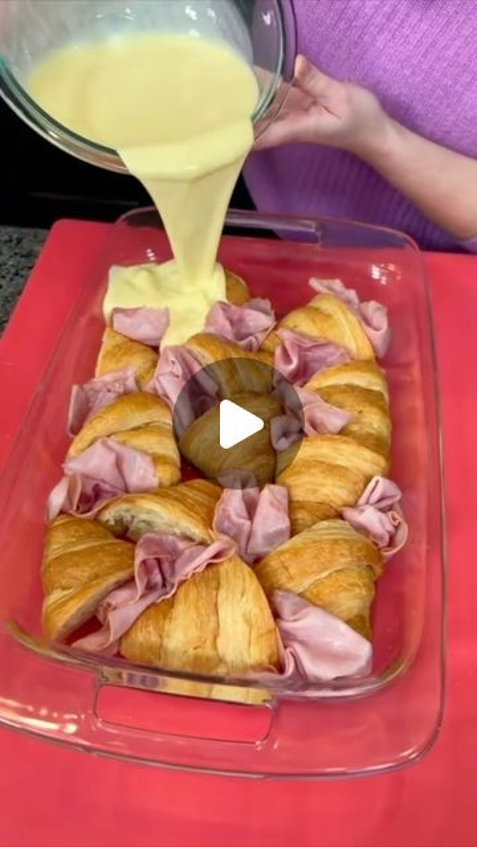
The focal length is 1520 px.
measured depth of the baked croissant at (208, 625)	90 cm
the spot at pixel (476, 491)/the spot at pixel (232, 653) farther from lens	The spot at pixel (476, 491)
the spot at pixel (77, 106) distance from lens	101 cm
